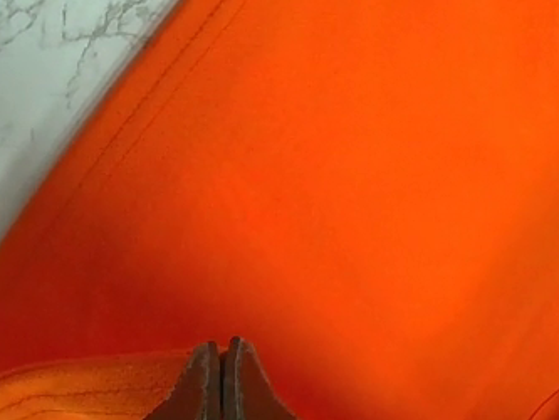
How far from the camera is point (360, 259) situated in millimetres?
310

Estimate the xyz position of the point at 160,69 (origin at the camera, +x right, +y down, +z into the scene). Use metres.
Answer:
(-0.036, -0.042, 0.202)

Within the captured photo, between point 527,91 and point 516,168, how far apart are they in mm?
45

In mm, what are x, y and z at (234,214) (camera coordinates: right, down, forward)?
(-17, 2, 243)

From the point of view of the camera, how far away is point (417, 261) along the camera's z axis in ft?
1.14

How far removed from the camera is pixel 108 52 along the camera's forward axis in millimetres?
192

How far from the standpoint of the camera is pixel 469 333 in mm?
418

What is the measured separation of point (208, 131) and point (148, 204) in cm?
3.2

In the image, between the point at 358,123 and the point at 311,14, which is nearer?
the point at 311,14

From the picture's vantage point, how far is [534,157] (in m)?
0.40

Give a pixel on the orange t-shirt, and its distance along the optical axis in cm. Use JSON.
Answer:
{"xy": [405, 177], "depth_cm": 31.2}

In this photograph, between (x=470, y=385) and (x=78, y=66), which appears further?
(x=470, y=385)

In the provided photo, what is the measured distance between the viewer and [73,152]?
19.2cm

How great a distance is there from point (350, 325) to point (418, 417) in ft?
0.41

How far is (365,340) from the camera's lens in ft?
1.11

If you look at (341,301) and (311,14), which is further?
(341,301)

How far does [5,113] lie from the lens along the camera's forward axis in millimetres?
176

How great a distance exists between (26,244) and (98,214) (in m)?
0.02
